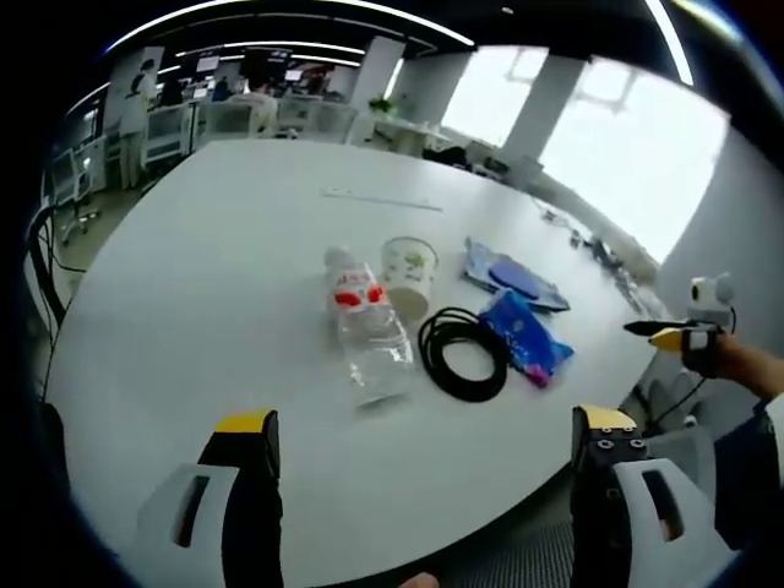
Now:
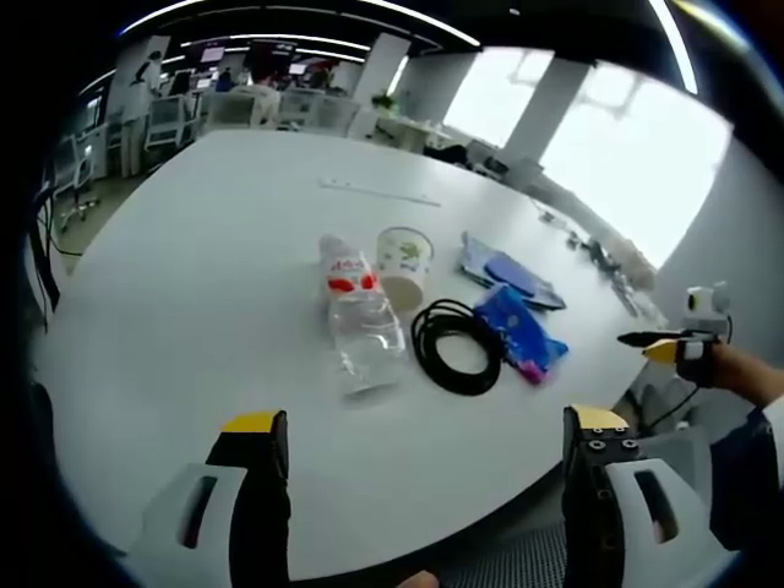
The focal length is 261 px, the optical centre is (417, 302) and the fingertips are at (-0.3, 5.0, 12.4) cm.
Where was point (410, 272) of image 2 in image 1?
[416, 282]
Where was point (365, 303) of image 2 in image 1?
[372, 316]
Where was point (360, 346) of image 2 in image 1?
[369, 358]
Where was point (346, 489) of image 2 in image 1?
[357, 497]
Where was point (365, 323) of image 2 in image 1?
[373, 337]
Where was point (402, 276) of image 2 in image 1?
[407, 287]
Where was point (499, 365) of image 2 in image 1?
[505, 370]
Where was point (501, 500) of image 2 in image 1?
[510, 504]
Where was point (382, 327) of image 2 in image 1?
[390, 340]
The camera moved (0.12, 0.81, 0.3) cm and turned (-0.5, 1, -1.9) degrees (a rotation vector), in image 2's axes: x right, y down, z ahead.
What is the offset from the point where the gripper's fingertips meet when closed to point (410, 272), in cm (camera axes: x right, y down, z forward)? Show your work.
In image 1: (416, 282)
Lens distortion: small
Without the rotation = (416, 282) rotated by (0.5, -1, 1.9) degrees = (412, 280)
Parallax in y = 280 - 272 = 8 px, too small to triangulate
Estimated depth ≈ 26.4 cm
Right of the camera = (x - centre x) × depth / focal length = (410 - 417) × 26.4 / 261 = -0.7 cm
Down from the camera = (y - centre y) × depth / focal length = (272 - 302) × 26.4 / 261 = -3.0 cm
From the fingertips = (right, down, depth) - fingertips = (-0.7, -3.0, 26.4) - (-0.3, 5.0, 12.4) = (-0.4, -8.0, 14.0) cm
If I closed now, would that point be between the fingertips? no
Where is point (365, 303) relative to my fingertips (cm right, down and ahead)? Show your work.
In image 1: (372, 316)
Lens distortion: small
Without the rotation = (372, 316) rotated by (0.5, -1, 1.9) degrees = (367, 312)
Parallax in y = 312 - 303 = 9 px, too small to triangulate
Estimated depth ≈ 21.8 cm
Right of the camera = (x - centre x) × depth / focal length = (365 - 417) × 21.8 / 261 = -4.3 cm
Down from the camera = (y - centre y) × depth / focal length = (303 - 302) × 21.8 / 261 = 0.1 cm
From the fingertips = (right, down, depth) - fingertips = (-4.3, 0.1, 21.8) - (-0.3, 5.0, 12.4) = (-4.0, -4.9, 9.4) cm
If I closed now, would that point be between the fingertips? no
